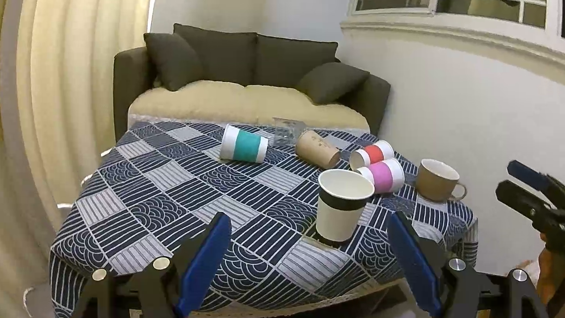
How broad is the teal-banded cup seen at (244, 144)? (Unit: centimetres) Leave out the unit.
6.2
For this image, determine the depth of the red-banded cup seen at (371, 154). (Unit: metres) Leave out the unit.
0.539
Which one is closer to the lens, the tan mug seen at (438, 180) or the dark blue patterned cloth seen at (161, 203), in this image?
dark blue patterned cloth
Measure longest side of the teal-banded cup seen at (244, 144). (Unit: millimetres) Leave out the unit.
93
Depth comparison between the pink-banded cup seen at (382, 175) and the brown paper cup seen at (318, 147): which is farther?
brown paper cup
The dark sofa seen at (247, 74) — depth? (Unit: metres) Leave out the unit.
1.413
